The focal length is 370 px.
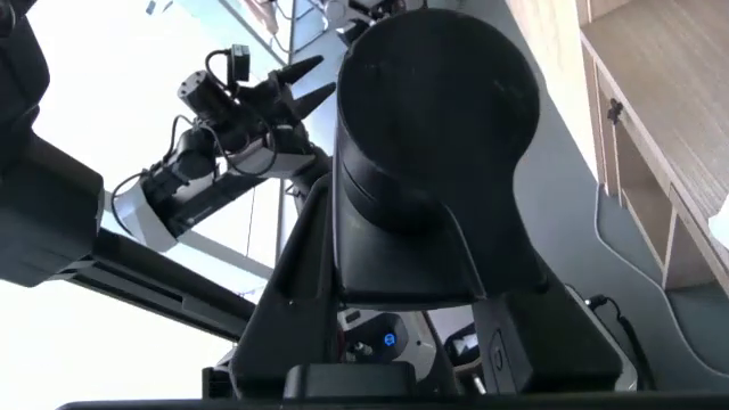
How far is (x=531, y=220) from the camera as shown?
4.015 feet

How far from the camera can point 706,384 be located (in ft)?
2.691
